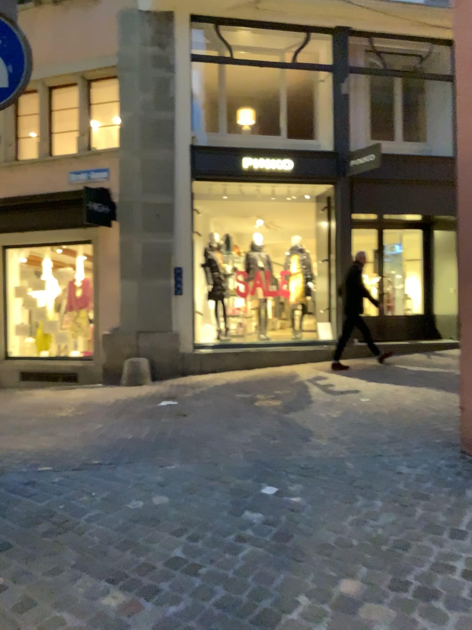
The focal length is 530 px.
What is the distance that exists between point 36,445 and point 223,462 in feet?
5.35

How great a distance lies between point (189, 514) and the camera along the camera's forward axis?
8.76 ft

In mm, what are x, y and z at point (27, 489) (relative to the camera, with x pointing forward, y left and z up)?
(3158, 1238, -1080)

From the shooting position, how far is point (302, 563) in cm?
216

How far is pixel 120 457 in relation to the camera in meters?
3.70

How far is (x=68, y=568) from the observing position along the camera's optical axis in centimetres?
226

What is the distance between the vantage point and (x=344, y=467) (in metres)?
3.28

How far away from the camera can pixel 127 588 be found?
6.88 ft

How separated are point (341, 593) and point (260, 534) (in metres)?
0.54

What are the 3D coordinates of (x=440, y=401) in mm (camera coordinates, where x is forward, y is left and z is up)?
(4461, -1725, -782)

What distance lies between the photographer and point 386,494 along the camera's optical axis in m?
2.82

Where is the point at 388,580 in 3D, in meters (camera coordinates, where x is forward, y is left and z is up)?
(2.02, -0.58, -1.04)

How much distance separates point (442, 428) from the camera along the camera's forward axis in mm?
3834

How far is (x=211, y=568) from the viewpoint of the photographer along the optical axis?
7.13 feet

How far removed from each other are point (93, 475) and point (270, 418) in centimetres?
175
